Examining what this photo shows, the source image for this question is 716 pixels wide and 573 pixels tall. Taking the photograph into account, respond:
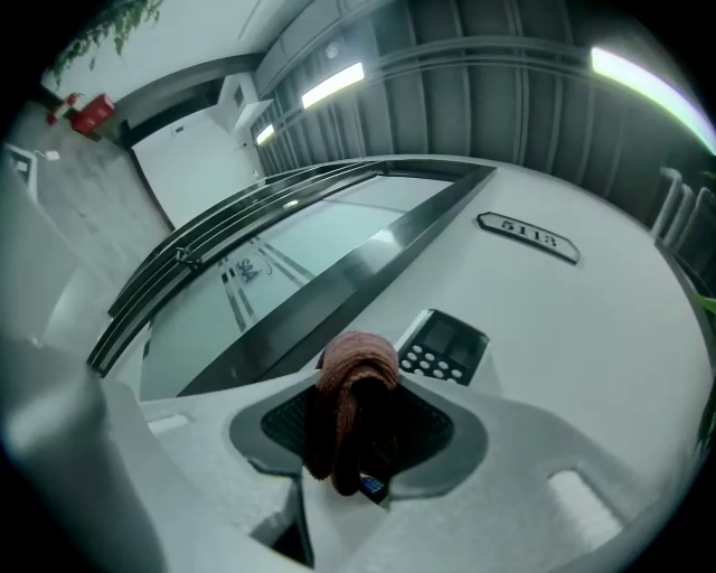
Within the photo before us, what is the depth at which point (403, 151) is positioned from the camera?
1724 millimetres

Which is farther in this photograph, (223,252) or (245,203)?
(245,203)

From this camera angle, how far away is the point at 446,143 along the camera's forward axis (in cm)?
136.2

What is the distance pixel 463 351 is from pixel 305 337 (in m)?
0.16

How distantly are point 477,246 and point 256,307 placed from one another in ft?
1.64

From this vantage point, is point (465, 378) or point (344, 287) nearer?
point (465, 378)

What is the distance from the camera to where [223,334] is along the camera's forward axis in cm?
32.3

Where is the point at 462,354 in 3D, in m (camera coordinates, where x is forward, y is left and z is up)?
(0.137, -0.095, -0.063)

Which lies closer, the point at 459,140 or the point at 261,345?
the point at 261,345

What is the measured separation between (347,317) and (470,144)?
208.0 centimetres

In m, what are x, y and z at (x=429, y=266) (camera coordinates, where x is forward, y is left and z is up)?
(0.277, -0.119, 0.034)

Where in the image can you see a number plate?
[528,238]

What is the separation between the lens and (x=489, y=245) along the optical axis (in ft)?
0.94

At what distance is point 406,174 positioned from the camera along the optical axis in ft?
3.33

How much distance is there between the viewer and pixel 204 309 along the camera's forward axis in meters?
0.41

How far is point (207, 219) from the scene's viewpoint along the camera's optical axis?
3.655 ft

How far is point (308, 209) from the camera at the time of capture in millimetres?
824

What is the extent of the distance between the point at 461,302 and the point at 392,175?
1.20m
